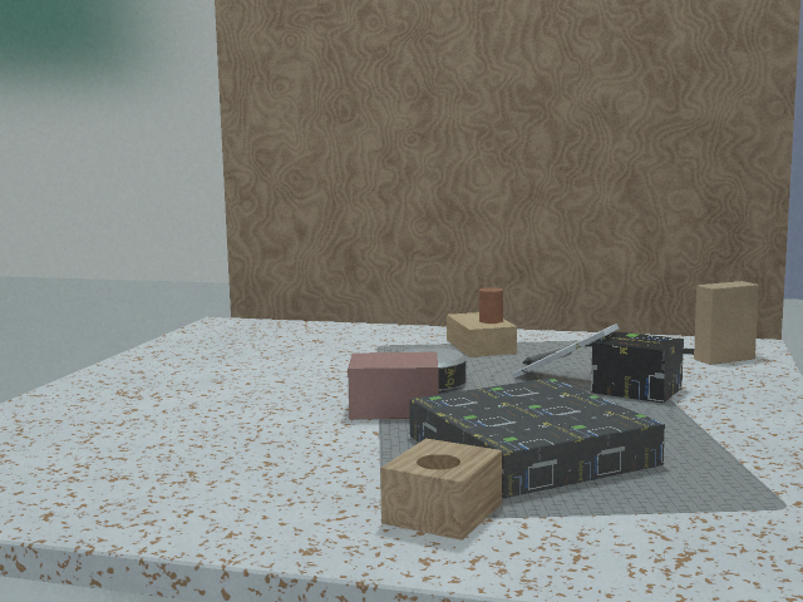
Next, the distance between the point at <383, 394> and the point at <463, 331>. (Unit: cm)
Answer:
30.3 centimetres
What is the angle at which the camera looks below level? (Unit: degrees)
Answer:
10°
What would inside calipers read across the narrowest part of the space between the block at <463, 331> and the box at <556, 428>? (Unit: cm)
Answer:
25.8 centimetres
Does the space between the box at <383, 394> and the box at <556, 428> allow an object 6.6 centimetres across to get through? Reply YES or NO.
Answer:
NO
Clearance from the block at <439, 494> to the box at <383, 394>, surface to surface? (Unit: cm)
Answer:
19.4 centimetres
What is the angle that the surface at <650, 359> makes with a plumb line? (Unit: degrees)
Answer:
0°
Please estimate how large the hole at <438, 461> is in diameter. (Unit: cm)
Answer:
3.4 centimetres
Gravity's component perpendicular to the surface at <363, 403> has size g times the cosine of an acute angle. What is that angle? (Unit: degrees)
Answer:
90°
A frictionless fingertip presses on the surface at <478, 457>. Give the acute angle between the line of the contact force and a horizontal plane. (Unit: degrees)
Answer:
90°
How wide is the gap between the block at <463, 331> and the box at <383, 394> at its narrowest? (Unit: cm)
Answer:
20.2 centimetres
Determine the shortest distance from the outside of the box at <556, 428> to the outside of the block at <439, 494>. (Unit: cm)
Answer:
1.0 centimetres
